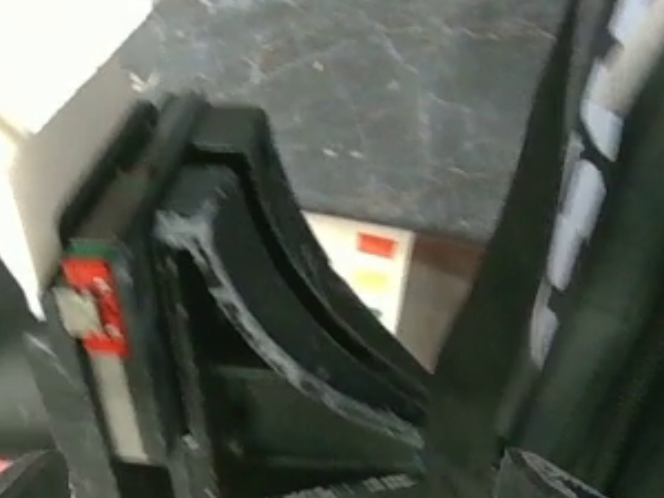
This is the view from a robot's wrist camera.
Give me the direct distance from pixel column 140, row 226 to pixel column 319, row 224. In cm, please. 19.5
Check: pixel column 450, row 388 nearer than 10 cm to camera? nope
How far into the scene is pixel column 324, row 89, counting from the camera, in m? 0.342
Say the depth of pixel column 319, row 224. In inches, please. 13.5
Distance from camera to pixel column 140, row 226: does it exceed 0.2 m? nope
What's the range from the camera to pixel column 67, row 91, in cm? 13.3
